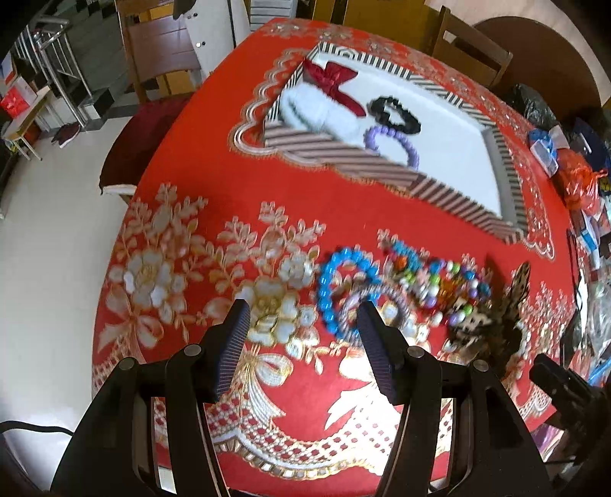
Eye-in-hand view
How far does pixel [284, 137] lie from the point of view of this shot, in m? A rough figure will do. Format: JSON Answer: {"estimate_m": 0.19}
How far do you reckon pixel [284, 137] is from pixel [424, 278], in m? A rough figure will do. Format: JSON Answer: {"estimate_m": 0.17}
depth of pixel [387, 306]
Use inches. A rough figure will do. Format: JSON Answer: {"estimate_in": 7}
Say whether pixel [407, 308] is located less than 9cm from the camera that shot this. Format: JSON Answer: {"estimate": false}
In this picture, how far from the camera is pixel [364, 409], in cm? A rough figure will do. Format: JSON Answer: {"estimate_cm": 15}
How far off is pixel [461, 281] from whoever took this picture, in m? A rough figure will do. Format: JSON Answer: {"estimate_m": 0.18}
